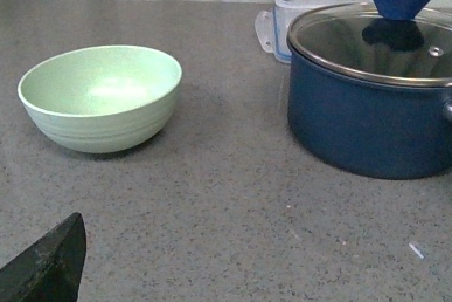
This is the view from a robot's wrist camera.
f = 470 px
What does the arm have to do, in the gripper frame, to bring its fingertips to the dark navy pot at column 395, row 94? right by 10.5 cm, down by 7.4 cm, forward by 21.0 cm
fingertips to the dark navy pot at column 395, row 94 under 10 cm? no
